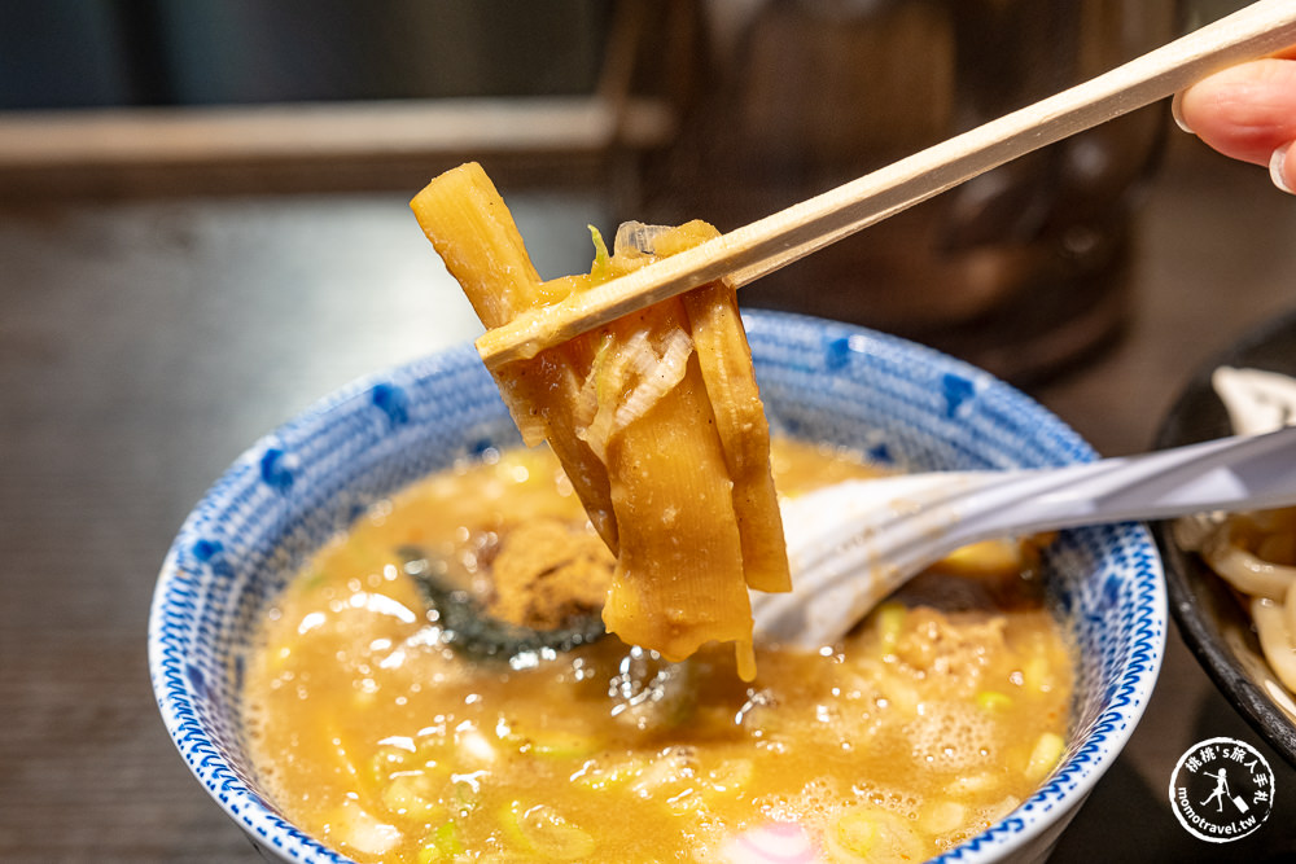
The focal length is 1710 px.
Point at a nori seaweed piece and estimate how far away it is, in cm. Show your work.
Location: (482, 625)
Opposite edges: (402, 568), (601, 637)
Apparent size = sqrt((601 - 402)**2 + (637 - 568)**2) = 211 px
Physical size ~ 3.2 cm
Depth = focal length * physical size / apparent size = 1710 * 3.2 / 211 = 25.9 cm
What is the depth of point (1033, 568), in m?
0.262
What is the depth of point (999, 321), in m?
0.320
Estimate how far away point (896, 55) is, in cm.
28.4
